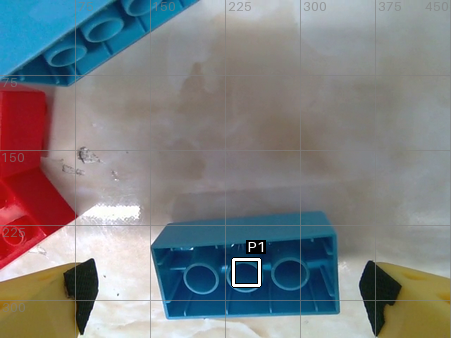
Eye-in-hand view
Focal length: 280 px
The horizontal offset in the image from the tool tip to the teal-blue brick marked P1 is 0.3 inches to the right.
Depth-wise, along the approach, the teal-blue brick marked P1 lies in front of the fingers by 0.3 inches.
